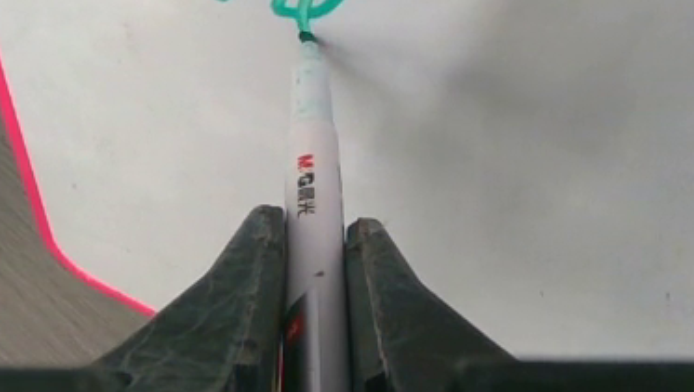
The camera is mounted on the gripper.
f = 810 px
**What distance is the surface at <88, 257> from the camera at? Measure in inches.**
13.5 in

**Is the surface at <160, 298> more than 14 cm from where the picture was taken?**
Yes

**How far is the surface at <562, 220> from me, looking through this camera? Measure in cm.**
19.2 cm

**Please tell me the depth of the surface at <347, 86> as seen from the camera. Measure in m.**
0.189 m

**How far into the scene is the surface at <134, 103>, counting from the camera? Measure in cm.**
23.6 cm

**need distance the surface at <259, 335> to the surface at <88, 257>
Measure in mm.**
269 mm

